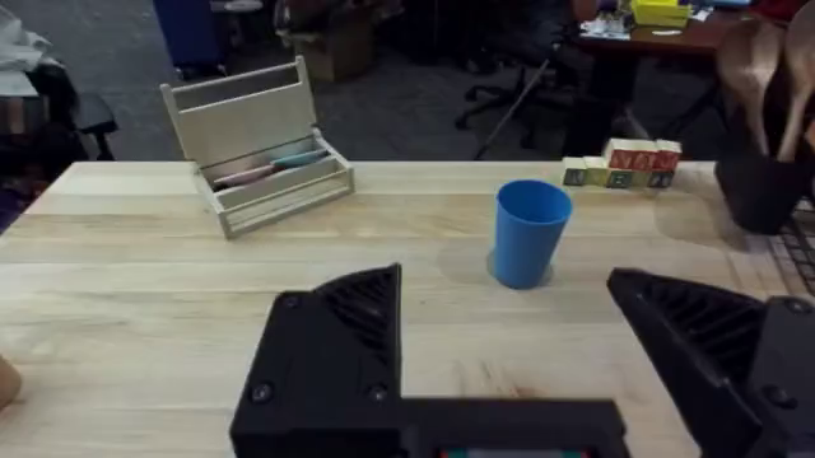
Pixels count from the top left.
> Length of the cup (longest side)? Round it. Write numbers in words.
twelve centimetres
> What's the grasp width for the cup? Round it. Write numbers in words.
seven centimetres
> Work out how far the cup is from the camera's viewpoint. Round it. Write numbers in words.
forty-five centimetres
